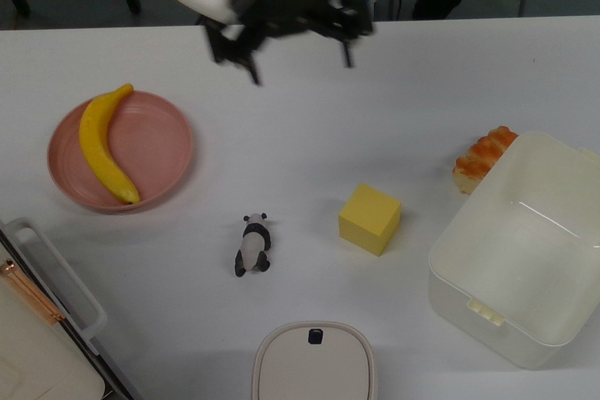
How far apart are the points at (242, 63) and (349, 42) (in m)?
0.10
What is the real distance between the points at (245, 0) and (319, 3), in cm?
7.0
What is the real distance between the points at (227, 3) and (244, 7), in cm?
7.5
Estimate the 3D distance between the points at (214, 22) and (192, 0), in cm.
11.0
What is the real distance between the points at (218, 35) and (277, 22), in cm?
5.3
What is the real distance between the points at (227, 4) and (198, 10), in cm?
2.1
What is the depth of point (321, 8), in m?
0.59
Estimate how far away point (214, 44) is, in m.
0.61
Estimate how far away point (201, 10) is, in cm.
48.2
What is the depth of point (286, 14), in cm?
55.4
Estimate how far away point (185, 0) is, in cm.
48.2
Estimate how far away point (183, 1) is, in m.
0.49
